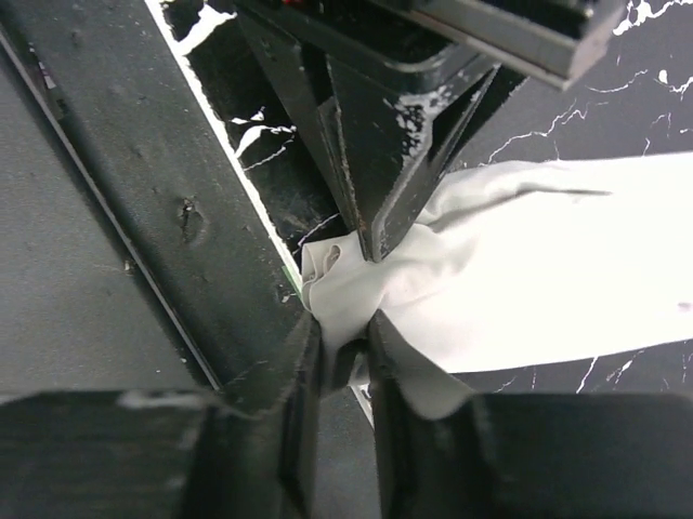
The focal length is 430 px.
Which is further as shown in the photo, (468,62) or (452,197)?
(452,197)

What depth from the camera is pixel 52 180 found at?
117mm

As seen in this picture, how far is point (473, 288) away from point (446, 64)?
0.350 ft

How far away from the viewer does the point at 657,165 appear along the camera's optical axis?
18.7 cm

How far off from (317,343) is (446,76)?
77mm

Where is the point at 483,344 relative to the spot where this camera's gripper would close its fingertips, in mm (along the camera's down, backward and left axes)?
(11, -13, -53)

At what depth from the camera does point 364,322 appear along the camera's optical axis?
0.470 ft

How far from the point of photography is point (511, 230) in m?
0.155

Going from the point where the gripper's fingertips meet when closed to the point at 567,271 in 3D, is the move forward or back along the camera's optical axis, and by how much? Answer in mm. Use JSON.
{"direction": "forward", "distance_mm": 21}

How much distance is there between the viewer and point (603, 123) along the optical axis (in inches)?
7.33

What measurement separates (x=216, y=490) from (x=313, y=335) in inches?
2.86

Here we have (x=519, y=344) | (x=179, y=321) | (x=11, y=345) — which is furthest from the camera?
(x=519, y=344)

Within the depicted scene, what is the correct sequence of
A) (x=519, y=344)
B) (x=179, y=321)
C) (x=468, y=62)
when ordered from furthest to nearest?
(x=519, y=344) → (x=179, y=321) → (x=468, y=62)

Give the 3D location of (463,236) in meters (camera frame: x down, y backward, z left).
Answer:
(-0.010, -0.149, -0.040)

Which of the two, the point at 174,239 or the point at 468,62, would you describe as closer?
the point at 468,62

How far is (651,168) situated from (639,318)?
0.067m

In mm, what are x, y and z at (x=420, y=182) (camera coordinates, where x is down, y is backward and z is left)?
(-23, -118, -19)

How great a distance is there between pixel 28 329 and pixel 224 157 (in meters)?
0.074

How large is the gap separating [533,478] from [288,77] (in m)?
0.087

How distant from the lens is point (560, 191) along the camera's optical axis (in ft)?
0.536

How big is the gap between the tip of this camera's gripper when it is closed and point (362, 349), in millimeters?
12

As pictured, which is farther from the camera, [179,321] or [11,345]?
[179,321]

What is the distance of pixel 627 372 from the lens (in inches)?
7.82

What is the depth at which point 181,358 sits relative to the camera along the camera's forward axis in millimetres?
130

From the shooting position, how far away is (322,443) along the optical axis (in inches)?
5.95

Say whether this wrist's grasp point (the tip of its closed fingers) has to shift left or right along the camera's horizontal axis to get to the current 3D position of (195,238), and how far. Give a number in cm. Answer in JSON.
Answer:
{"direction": "left", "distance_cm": 4.8}

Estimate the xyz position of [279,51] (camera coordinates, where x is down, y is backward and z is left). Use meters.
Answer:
(-0.043, -0.085, 0.014)
